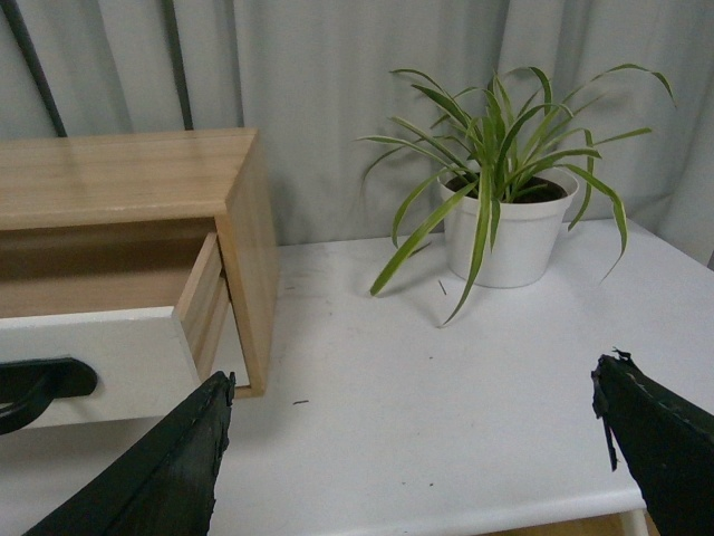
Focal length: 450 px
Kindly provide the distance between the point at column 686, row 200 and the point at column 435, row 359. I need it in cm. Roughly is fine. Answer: 53 cm
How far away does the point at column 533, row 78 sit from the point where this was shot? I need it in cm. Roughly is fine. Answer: 60 cm
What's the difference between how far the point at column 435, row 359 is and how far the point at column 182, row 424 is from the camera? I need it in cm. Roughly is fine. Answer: 42 cm
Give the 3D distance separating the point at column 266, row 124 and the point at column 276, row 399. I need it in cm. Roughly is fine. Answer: 37 cm
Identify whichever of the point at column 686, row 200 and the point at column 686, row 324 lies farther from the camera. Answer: The point at column 686, row 200
